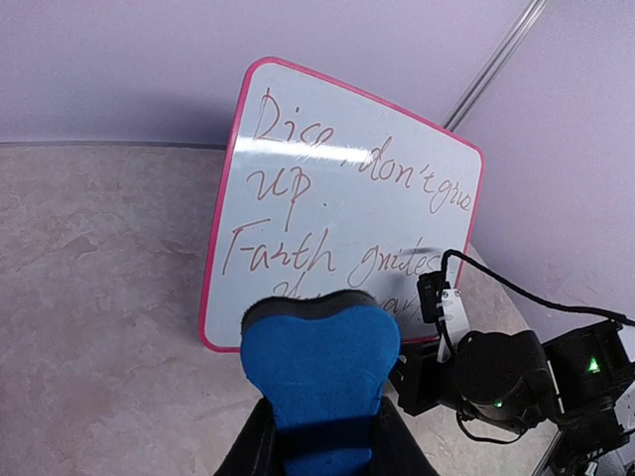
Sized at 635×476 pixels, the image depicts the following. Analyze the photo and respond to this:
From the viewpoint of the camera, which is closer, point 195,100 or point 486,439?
point 486,439

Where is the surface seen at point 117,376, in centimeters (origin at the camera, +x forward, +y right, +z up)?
(26.8, -18.4, -12.6)

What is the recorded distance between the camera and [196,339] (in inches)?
13.18

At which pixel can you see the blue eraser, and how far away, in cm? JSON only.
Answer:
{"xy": [319, 362], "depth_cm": 7.6}

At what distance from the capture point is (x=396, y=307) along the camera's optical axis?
0.424 meters

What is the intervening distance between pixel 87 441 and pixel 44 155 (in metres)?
0.381

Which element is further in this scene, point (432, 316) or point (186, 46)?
point (186, 46)

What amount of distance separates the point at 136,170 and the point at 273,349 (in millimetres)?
466

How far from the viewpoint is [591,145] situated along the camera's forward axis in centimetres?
58.7

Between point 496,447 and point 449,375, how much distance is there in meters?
0.240

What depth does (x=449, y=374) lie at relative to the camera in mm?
300

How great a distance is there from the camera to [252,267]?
0.326 meters

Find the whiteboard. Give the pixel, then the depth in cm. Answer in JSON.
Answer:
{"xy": [338, 213], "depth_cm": 35.7}

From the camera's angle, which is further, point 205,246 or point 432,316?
point 205,246

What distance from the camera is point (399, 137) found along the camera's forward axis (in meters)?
0.372

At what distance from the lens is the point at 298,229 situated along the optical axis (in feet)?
1.114

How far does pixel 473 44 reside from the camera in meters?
0.674

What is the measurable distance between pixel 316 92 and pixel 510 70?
696 millimetres

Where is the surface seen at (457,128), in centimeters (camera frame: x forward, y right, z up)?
(86.9, 37.8, 29.9)
